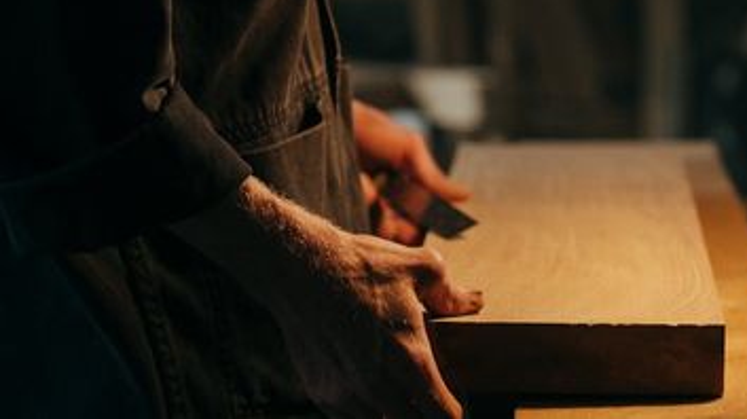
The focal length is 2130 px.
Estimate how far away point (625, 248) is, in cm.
182.6
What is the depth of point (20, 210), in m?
1.556
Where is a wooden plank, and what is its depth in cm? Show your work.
Position in the image: (582, 276)
Edge pixels: (453, 174), (722, 367)
Span in pixels = √((722 − 453)² + (367 − 174)²) = 331 px
Physical span ≈ 27.0 cm
Distance = focal length × physical span / span in pixels = 2130 × 27.0 / 331 = 173.7 cm
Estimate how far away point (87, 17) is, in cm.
153.3
